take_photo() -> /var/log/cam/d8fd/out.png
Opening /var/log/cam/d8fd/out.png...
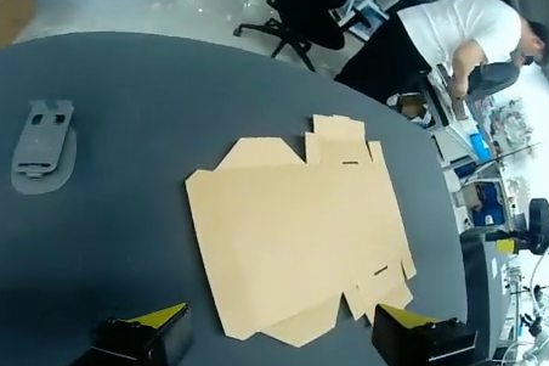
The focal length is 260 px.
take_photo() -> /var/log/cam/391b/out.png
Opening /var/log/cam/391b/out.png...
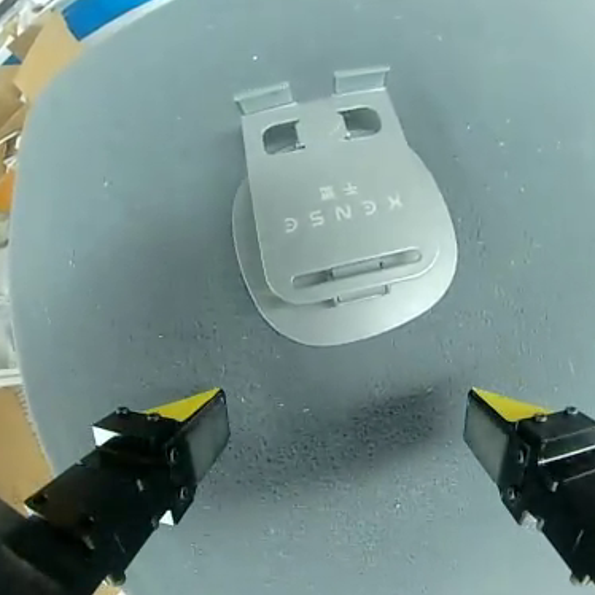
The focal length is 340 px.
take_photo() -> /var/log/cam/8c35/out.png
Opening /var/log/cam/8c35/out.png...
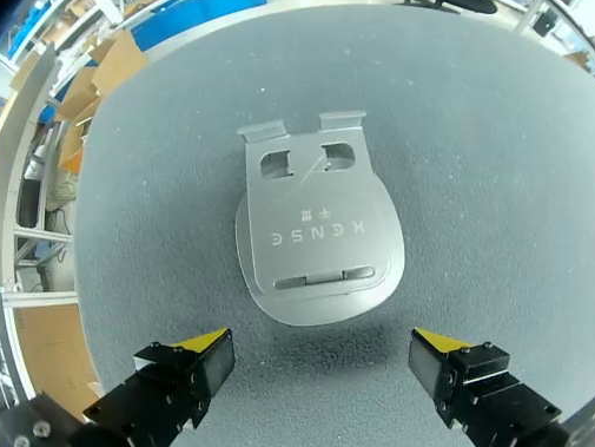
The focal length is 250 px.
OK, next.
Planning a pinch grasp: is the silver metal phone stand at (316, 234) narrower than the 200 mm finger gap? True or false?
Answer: true
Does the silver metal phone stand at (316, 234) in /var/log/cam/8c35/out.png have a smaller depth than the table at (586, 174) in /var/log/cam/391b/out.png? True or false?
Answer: true
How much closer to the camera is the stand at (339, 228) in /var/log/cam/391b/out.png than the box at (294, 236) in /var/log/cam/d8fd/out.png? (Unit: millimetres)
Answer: 216
